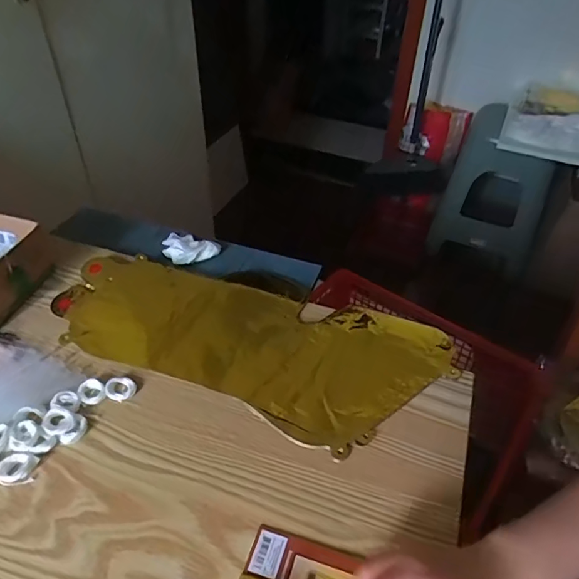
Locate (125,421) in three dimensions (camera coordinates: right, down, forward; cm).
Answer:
(-15.9, 12.8, 46.5)

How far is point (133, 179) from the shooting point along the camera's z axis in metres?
1.625

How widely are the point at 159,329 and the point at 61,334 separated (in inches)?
4.43

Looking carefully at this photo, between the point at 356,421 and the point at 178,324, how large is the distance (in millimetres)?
224

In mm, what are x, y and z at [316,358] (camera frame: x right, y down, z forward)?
(29, 75, 519)

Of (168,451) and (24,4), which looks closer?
(168,451)

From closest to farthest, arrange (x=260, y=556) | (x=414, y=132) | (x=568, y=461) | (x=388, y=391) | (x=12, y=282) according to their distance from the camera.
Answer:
1. (x=260, y=556)
2. (x=388, y=391)
3. (x=12, y=282)
4. (x=568, y=461)
5. (x=414, y=132)

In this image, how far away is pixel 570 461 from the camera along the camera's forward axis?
0.728 m

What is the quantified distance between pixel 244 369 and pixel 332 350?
99 millimetres

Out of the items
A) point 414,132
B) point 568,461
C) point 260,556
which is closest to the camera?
point 260,556

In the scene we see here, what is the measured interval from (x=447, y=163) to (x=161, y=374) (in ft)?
6.906

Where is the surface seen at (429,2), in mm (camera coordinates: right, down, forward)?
(349, -715, 1190)

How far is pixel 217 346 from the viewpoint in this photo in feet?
1.727

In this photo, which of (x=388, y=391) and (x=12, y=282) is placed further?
(x=12, y=282)

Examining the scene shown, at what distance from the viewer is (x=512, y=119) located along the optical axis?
77.18 inches

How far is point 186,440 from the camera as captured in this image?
45.1cm

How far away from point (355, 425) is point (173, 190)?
1374mm

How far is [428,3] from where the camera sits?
1199mm

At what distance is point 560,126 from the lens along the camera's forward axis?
190.9 centimetres

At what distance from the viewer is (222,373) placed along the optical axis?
50.5cm

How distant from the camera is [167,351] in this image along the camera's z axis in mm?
524

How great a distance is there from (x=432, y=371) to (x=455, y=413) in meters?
0.052
